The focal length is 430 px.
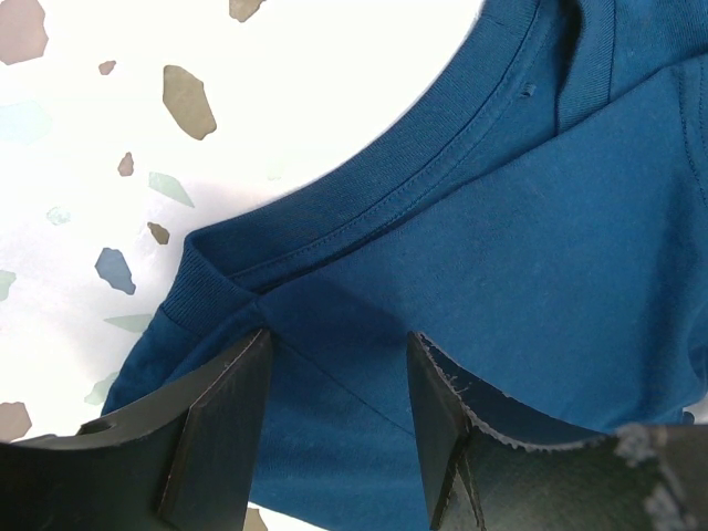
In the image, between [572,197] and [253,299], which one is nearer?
[253,299]

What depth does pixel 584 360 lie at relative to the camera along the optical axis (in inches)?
7.61

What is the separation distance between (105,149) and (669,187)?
212 mm

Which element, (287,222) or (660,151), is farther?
(660,151)

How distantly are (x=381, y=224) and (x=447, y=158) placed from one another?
32 mm

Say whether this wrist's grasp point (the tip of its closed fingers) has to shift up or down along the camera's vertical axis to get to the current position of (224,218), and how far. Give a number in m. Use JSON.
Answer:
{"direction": "up", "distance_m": 0.041}

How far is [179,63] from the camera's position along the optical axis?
0.121 m

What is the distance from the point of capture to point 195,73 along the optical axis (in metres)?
0.123

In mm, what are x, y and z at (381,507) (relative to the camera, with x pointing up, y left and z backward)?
(-103, -9, -186)

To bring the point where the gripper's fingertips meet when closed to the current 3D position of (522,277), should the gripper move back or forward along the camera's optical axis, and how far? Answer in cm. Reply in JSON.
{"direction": "forward", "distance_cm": 2.1}

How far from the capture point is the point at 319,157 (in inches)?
5.51

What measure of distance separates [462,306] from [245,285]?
3.18 inches

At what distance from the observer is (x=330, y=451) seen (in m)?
0.167

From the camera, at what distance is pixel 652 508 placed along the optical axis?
0.033m

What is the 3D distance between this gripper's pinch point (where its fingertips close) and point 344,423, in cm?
3.8

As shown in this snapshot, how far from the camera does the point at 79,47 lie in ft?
0.374

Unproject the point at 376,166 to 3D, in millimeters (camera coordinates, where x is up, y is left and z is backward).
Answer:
(34, -5, -143)

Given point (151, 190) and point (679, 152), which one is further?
point (679, 152)

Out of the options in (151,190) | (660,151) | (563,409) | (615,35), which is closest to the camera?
(151,190)

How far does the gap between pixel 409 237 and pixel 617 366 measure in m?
0.128

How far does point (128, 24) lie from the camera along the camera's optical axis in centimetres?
11.6

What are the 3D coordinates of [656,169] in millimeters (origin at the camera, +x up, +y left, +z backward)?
(41, -122, -176)

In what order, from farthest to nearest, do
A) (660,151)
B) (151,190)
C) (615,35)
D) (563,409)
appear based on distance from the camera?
(563,409) > (660,151) > (615,35) > (151,190)

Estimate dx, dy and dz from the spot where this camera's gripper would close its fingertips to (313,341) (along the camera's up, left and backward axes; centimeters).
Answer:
(-0.1, 0.8, -0.3)

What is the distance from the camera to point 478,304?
166mm

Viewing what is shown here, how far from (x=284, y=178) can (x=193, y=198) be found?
0.095ft

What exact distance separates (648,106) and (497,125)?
6.6cm
